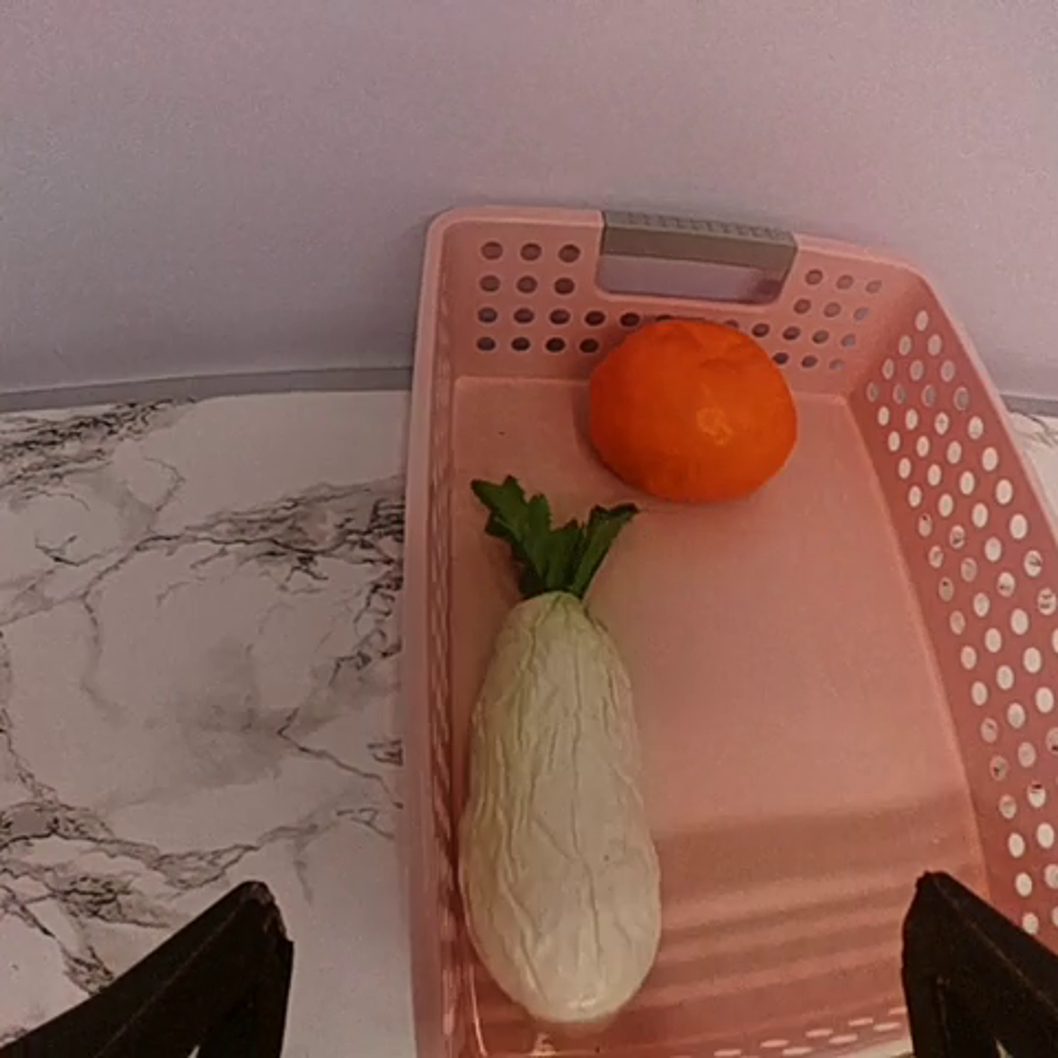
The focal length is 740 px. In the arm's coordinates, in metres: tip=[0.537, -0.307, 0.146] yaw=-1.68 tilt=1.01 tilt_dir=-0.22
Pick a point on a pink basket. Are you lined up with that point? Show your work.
Pink basket: at (860, 644)
Where the gripper would land if it went straight down: (540, 945)
Gap right in the image ≈ 0.130 m
Gap up in the image ≈ 0.109 m
Image right, in the arm's axes = (cos(yaw), sin(yaw)) = (cos(-1.68), sin(-1.68)) = (-0.109, -0.994)
Image up, in the arm's axes = (-sin(yaw), cos(yaw)) = (0.994, -0.109)
Move = gap right * image right + gap up * image up = 0.130 * (-0.109, -0.994) + 0.109 * (0.994, -0.109) = (0.094, -0.141) m
Target = tip + move = (0.537, -0.307) + (0.094, -0.141) = (0.631, -0.448) m
Distance to move = sqrt(0.094^2 + (-0.141)^2) = 0.169 m
Lined up (within 0.02 m)? 0.169 >= 0.02, so no
